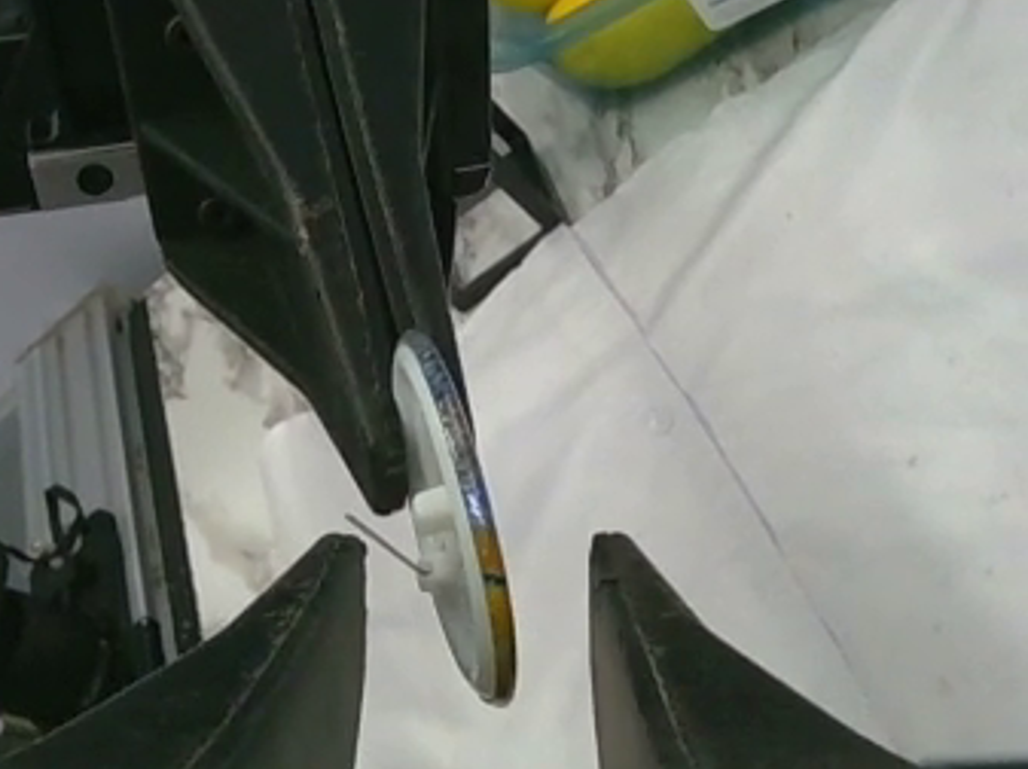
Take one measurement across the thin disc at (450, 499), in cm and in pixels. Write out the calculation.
Actual size ≈ 4.3 cm
Endpoints: (425, 337), (482, 696)
Size in the image = √((482 − 425)² + (696 − 337)²) = 363 px
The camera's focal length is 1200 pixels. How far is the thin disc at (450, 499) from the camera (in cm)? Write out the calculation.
Distance from the camera = focal length × actual size / size in the image = 1200 × 4.3 / 363 = 14.2 cm
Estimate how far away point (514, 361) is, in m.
0.57
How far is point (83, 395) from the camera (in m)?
0.80
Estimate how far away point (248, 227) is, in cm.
19.4
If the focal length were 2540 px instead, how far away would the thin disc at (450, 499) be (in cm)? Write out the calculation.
Distance from the camera = focal length × actual size / size in the image = 2540 × 4.3 / 363 = 30.1 cm
